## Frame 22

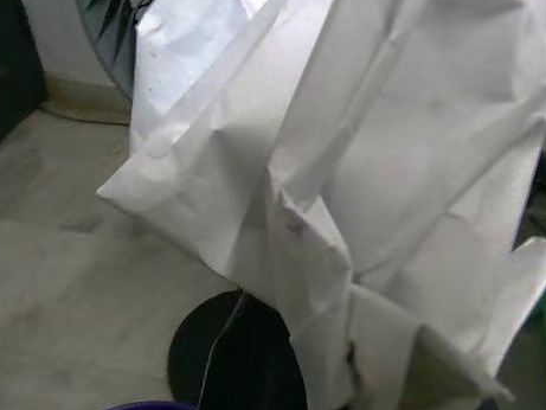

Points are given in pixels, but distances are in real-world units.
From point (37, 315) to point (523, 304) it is 97.8 centimetres.
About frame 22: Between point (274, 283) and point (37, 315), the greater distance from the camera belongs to point (37, 315).
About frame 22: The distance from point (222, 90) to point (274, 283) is 2.7 centimetres.
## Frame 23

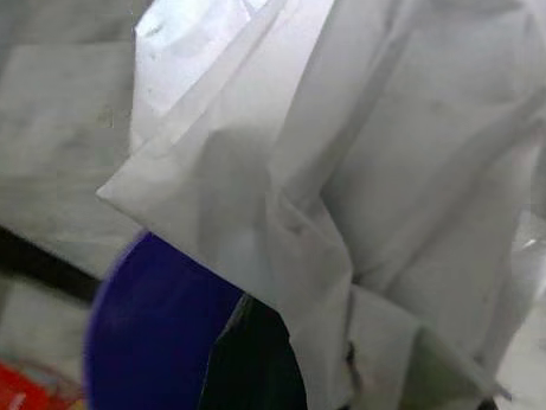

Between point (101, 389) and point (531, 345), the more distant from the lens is point (531, 345).
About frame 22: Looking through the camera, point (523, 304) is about 6.5 centimetres away.
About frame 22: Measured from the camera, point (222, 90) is 6.6 centimetres away.
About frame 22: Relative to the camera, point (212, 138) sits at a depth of 6.3 centimetres.
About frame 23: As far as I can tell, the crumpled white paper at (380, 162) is 6.6 centimetres from the camera.
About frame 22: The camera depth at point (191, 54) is 8.6 centimetres.
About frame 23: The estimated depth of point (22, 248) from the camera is 52.8 centimetres.
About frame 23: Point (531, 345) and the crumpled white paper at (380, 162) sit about 62.9 centimetres from each other.
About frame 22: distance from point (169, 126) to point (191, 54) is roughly 2.4 centimetres
